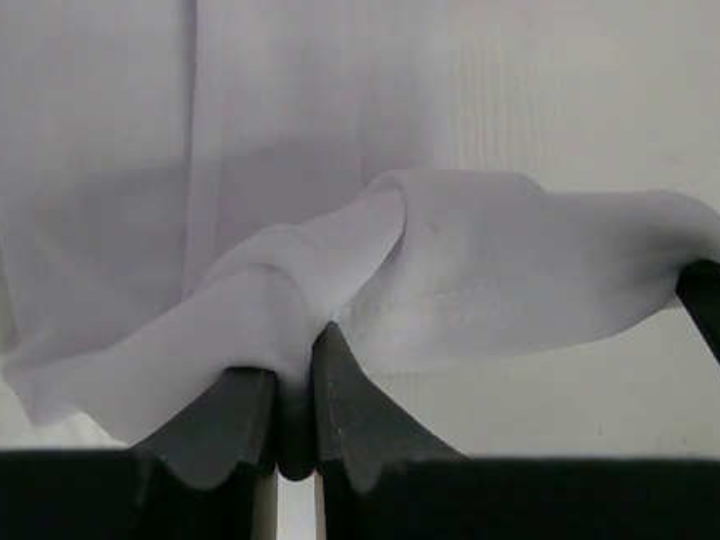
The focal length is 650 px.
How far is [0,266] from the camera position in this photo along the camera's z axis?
216 mm

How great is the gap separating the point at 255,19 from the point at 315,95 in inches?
1.42

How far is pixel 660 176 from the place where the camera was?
1.185 ft

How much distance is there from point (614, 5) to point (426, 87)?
0.11 meters

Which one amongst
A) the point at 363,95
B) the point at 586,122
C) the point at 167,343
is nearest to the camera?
the point at 167,343

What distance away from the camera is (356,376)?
0.11 m

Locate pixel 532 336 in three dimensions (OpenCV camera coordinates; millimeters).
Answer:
(50, 20, 206)

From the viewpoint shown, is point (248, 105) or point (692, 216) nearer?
point (692, 216)

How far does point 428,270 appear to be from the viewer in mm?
178

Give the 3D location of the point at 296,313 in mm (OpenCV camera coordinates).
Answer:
(-14, 9, 135)

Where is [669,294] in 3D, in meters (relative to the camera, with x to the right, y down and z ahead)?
(0.089, 0.007, 0.204)

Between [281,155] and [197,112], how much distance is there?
0.04m

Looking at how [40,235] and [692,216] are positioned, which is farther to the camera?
[40,235]

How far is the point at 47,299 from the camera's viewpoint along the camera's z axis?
0.734 feet

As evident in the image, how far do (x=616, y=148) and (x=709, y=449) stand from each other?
209mm

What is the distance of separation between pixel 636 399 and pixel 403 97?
22.5 cm

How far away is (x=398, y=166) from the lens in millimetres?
283

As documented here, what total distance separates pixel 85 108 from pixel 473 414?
0.22 m

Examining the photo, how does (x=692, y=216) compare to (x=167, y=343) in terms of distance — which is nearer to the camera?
(x=167, y=343)

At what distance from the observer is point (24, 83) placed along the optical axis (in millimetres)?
209

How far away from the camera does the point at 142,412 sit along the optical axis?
14.5 cm

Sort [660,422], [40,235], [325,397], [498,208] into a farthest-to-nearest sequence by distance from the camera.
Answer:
1. [660,422]
2. [40,235]
3. [498,208]
4. [325,397]

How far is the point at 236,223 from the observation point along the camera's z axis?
0.819 feet
